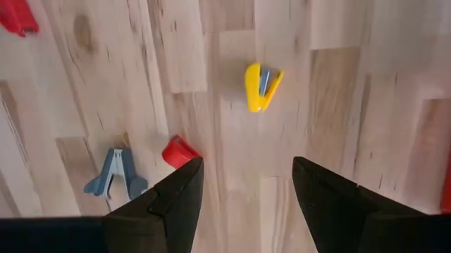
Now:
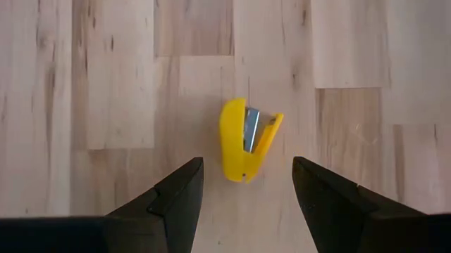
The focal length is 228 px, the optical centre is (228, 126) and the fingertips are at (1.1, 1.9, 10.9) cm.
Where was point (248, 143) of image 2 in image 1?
[262, 91]
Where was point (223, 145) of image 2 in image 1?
[247, 92]
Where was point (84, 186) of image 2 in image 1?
[173, 115]
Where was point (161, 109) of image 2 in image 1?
[209, 67]
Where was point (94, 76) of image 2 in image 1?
[167, 48]
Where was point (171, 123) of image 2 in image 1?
[216, 76]
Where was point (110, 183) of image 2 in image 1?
[186, 112]
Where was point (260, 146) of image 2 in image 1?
[269, 92]
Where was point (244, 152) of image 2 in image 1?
[259, 96]
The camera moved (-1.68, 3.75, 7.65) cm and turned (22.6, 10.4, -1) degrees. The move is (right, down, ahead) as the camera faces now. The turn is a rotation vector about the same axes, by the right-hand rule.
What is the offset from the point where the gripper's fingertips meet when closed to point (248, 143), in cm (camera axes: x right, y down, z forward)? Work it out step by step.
In image 1: (262, 91)
Lens distortion: small
With the camera's turn undone = (262, 91) rotated by (-22.6, -10.4, 1) degrees = (220, 183)
Shift in y = 183 - 143 = 40 px
Pixels from centre = 183 - 126 = 57 px
Depth = (focal length × move down - pixels from centre × move ahead) / shift = (228 × 3.75 - 57 × 7.65) / 40 = (855 - 436.05) / 40 = 418.95 / 40 = 10.5 cm
Right of the camera = (x - centre x) × depth / focal length = (248 - 228) × 10.5 / 228 = 0.9 cm
Down from the camera = (y - centre y) × depth / focal length = (143 - 126) × 10.5 / 228 = 0.8 cm
Offset = (right, down, depth) - fingertips = (0.9, 0.8, 10.5) - (1.1, 1.9, 10.9) = (-0.2, -1.1, -0.4) cm
Between the fingers? maybe
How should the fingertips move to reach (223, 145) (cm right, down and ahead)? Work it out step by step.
In image 1: (247, 92)
Lens distortion: small
With the camera's turn undone = (247, 92) rotated by (-22.6, -10.4, 1) degrees = (205, 184)
Shift in y = 184 - 145 = 39 px
Pixels from centre = 184 - 126 = 58 px
Depth = (focal length × move down - pixels from centre × move ahead) / shift = (228 × 3.75 - 58 × 7.65) / 39 = (855 - 443.7) / 39 = 411.3 / 39 = 10.5 cm
Right of the camera = (x - centre x) × depth / focal length = (223 - 228) × 10.5 / 228 = -0.2 cm
Down from the camera = (y - centre y) × depth / focal length = (145 - 126) × 10.5 / 228 = 0.9 cm
Offset = (right, down, depth) - fingertips = (-0.2, 0.9, 10.5) - (1.1, 1.9, 10.9) = (-1.3, -1.0, -0.4) cm
Between the fingers? maybe
